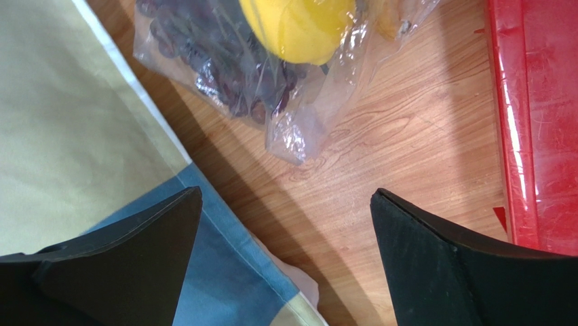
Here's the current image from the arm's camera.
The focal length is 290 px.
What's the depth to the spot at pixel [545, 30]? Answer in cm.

roughly 20.1 centimetres

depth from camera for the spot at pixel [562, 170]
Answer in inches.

roughly 8.9 inches

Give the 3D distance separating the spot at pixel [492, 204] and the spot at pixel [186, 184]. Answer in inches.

roughly 10.8 inches

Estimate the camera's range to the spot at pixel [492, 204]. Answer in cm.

roughly 25.6 centimetres

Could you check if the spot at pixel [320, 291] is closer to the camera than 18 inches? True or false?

true

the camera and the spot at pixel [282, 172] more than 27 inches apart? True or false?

false

